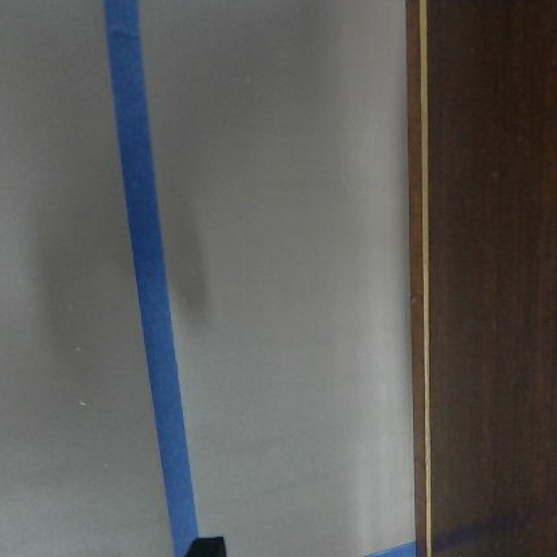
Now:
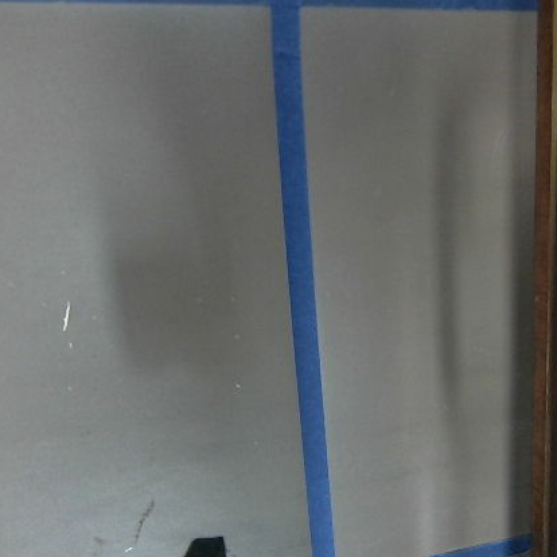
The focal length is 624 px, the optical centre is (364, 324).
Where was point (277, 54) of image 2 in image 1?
[113, 32]
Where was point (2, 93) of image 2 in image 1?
out of view
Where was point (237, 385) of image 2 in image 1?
[81, 402]
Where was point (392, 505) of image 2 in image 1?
[266, 522]
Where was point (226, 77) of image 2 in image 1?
[52, 56]
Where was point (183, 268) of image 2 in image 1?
[9, 273]
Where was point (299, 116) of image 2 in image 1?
[141, 102]
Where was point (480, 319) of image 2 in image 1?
[356, 323]
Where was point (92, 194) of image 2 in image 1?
out of view
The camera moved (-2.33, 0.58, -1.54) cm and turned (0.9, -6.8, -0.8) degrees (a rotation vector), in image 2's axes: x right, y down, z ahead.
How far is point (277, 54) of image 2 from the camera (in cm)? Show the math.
Same point in image 1: (113, 32)
Lens distortion: small
Without the rotation = (113, 32) rotated by (-0.9, 6.8, 0.8) degrees = (201, 52)
Shift in x = 201 - 277 = -76 px
Pixels from centre = 201 - 364 = -163 px
Depth = (focal length × move right - pixels from centre × move ahead) / shift = (624 × (-2.33) - (-163) × (-1.54)) / (-76) = (-1453.92 - 251.02) / (-76) = -1704.94 / (-76) = 22.4 cm
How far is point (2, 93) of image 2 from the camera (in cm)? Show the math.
Same point in image 1: out of view, so can't triangulate
Depth ≈ 19.9 cm
